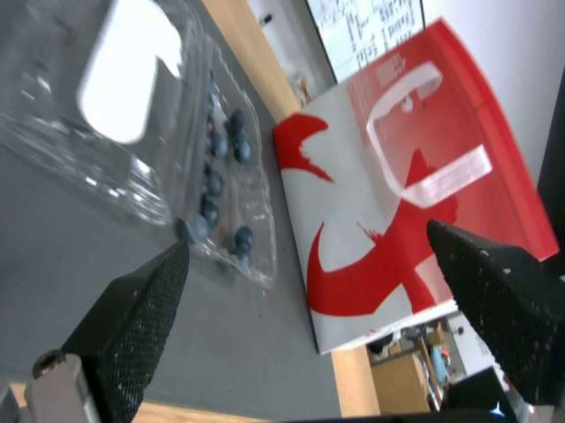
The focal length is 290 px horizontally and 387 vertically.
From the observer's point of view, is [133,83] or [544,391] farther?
[133,83]

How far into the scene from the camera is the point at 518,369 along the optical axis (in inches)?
2.90

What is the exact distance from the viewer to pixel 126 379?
0.076m

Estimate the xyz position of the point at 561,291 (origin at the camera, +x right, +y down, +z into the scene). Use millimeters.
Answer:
(69, 15, 70)

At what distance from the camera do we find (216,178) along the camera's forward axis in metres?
0.275

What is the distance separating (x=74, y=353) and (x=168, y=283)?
36 millimetres

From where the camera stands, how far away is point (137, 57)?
19.2cm

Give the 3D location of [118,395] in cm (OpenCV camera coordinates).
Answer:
(-4.2, 3.5, 7.2)

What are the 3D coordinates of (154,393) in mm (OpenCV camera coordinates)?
(-72, 76, 159)

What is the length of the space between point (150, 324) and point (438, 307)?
0.340m

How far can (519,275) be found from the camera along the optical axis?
0.075 metres

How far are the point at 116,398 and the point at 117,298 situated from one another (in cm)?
2.2

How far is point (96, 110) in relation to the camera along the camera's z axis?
0.153m

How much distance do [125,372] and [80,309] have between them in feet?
0.273

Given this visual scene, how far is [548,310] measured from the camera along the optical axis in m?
0.065

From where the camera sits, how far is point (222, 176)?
290mm

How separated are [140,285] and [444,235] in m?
0.106

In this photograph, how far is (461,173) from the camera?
0.294 m
